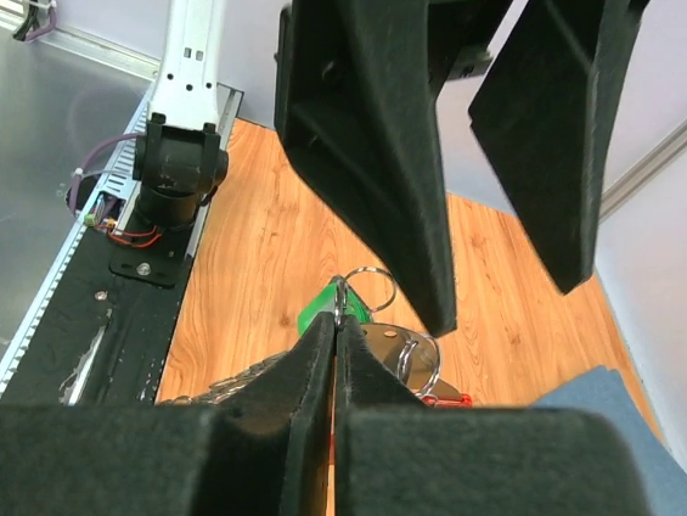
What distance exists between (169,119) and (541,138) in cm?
38.7

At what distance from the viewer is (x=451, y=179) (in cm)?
89.8

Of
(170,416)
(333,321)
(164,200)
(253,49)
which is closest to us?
(170,416)

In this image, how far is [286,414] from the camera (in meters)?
0.07

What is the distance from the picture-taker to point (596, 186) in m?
0.14

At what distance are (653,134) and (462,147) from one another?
33.9cm

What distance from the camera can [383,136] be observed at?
4.39 inches

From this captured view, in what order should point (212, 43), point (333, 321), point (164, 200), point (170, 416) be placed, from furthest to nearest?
point (164, 200) → point (212, 43) → point (333, 321) → point (170, 416)

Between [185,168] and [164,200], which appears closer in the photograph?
[185,168]

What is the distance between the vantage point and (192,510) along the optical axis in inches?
1.21

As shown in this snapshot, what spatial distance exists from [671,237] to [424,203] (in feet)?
2.82

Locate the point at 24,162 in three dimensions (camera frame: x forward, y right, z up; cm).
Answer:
(54.7, -36.3, 10.9)

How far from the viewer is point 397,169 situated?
11.6 centimetres

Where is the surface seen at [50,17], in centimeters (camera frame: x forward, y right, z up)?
(68.3, -41.7, 34.2)

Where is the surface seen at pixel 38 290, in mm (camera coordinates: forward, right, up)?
(464, -296, -31)

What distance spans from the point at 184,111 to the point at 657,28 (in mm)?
692

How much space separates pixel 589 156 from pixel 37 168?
1.959 ft

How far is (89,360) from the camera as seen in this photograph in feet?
1.45

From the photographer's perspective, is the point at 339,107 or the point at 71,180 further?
the point at 71,180

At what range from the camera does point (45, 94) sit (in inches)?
24.53

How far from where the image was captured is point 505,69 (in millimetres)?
150

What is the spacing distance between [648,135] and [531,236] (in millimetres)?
848

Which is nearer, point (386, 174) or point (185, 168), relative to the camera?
point (386, 174)
